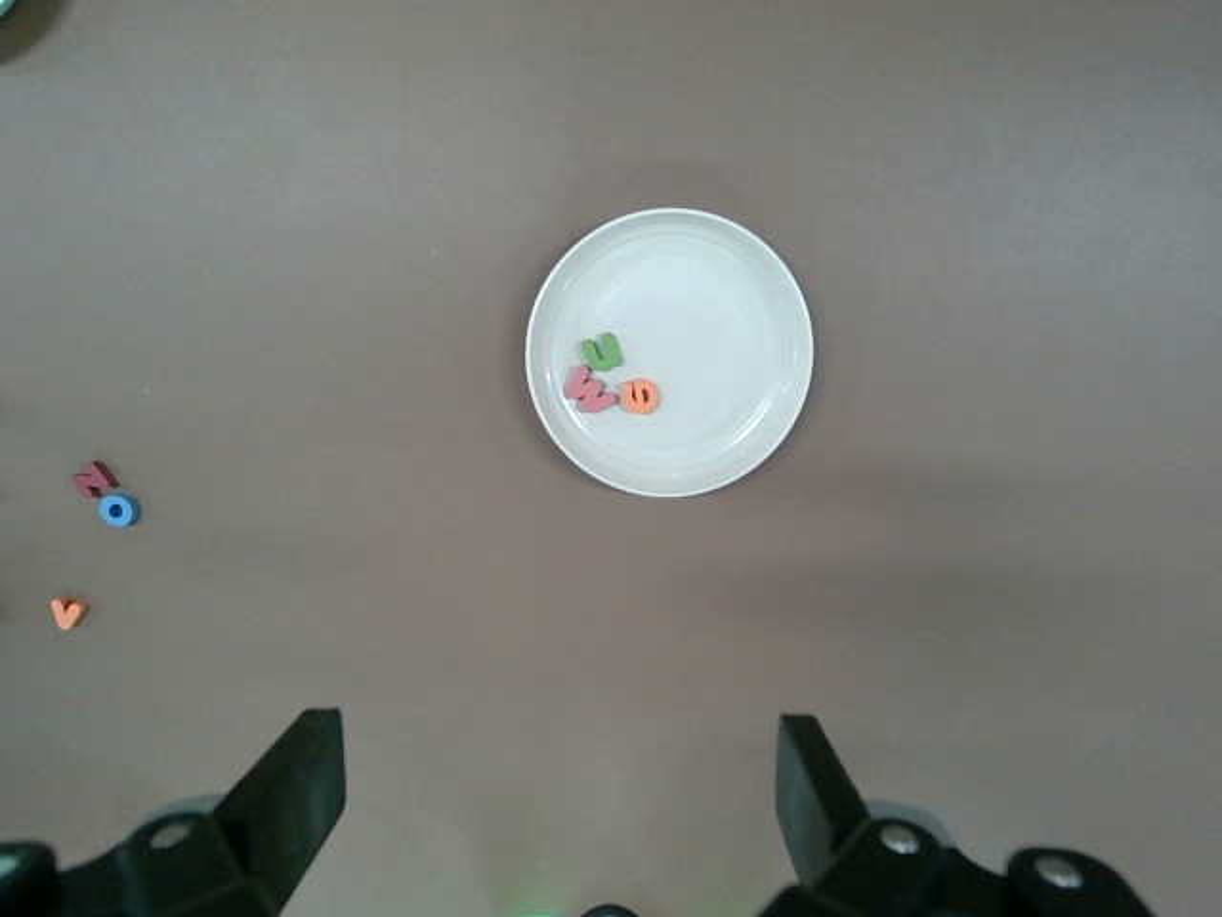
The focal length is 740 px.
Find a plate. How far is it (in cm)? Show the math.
Position in the image: (701, 306)
Endpoints: (526, 352), (812, 352)
Apparent span = 812 − 526 = 286 px
True span ≈ 19.8 cm
Distance = focal length × true span ÷ apparent span = 740 × 19.8 ÷ 286 = 51.2 cm
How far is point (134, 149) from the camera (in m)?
0.506
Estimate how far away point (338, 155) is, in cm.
50.5
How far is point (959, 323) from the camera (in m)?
0.525
